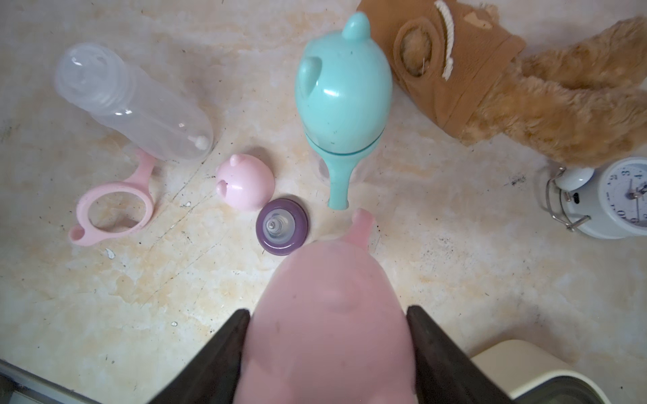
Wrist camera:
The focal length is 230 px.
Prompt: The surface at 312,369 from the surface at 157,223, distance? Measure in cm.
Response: approx. 33.1 centimeters

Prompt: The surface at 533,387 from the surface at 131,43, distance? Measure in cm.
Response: approx. 63.9 centimeters

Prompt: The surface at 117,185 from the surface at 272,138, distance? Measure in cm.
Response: approx. 19.0 centimeters

